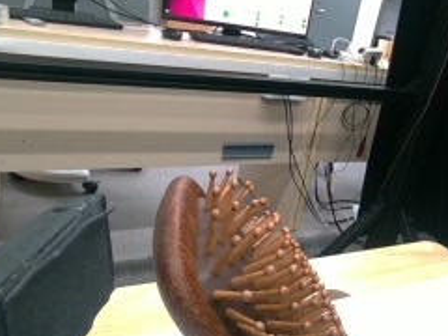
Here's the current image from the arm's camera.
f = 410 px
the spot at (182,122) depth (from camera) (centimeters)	139.8
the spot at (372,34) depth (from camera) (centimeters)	420.2
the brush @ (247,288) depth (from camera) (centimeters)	12.0
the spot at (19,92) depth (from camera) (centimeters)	119.5
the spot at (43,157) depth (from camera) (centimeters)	130.0
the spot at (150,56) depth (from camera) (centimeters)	123.1
